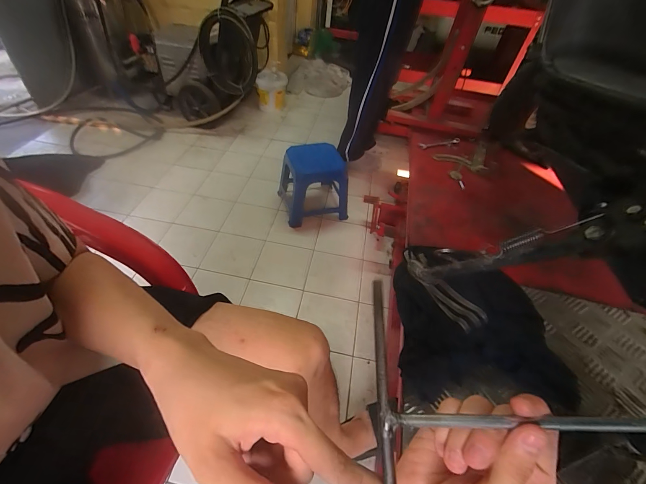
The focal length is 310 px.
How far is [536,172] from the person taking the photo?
0.857 metres

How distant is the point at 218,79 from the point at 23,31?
0.912m

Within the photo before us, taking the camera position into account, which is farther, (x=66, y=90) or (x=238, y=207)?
(x=66, y=90)

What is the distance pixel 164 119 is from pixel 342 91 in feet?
3.751

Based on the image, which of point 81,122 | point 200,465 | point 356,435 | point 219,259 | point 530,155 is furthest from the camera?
point 81,122

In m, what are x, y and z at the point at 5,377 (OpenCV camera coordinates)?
(-0.233, 0.099, 0.219)

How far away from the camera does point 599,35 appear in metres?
0.548

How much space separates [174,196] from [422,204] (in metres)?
1.069

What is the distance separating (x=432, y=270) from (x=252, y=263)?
0.827 meters

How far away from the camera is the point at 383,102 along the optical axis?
148.0cm

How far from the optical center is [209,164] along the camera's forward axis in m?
1.512

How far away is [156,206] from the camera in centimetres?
128.7

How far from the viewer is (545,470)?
0.668 feet

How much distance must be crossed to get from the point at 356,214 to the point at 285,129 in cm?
76.6

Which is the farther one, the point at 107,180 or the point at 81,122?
the point at 81,122

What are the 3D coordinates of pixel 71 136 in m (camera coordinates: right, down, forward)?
(-1.253, -0.522, 1.489)

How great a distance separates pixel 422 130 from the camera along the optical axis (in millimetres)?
969

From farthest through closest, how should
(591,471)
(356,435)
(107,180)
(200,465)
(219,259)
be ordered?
(107,180) → (219,259) → (356,435) → (591,471) → (200,465)

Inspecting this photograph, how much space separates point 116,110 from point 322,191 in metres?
1.208

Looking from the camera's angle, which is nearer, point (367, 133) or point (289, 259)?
point (289, 259)

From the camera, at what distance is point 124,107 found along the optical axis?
162.2cm

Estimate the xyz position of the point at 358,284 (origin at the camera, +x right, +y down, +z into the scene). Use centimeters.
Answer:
(12.7, 15.5, 114.8)

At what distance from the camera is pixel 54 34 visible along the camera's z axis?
4.731ft
